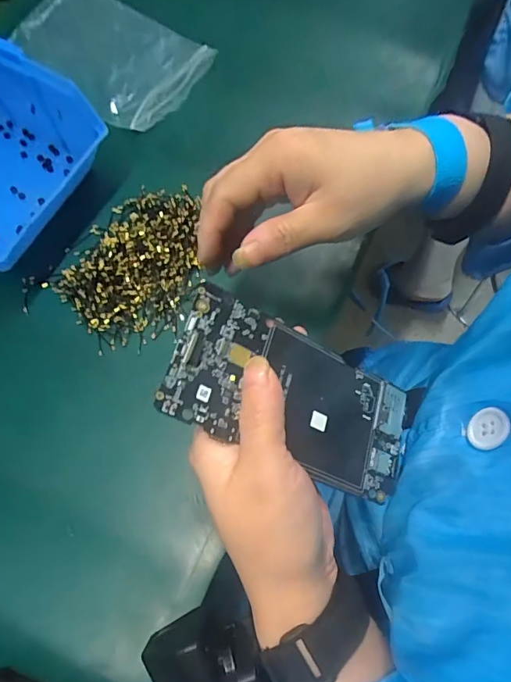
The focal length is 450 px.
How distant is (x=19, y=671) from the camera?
23.9 cm

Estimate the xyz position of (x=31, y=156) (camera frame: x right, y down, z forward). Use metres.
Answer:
(-0.165, -0.130, 0.386)

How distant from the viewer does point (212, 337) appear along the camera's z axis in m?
0.207

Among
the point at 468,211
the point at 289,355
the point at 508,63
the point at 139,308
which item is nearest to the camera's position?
the point at 289,355

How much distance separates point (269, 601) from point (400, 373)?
32.8cm

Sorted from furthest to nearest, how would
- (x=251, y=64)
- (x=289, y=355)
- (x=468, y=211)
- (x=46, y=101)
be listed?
1. (x=251, y=64)
2. (x=46, y=101)
3. (x=468, y=211)
4. (x=289, y=355)

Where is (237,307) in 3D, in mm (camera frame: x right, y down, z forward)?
(-7, -13, 219)

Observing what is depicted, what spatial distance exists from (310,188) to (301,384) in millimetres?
97

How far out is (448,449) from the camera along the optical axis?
0.664ft

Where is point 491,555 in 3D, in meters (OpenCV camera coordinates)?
(0.091, 0.083, 0.154)

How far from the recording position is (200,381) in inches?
7.69

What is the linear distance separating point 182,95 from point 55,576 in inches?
14.37

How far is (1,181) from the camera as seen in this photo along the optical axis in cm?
37.5

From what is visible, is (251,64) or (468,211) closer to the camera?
(468,211)

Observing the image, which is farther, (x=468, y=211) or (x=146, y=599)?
(x=468, y=211)

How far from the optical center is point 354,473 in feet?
0.692

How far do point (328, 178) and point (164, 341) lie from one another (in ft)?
0.502

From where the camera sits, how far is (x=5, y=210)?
1.193 ft

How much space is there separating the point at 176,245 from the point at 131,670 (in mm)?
276

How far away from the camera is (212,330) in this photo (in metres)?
0.208

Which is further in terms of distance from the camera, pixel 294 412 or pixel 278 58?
pixel 278 58

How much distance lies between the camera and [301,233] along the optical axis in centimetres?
24.0

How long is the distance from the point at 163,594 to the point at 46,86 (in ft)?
1.160
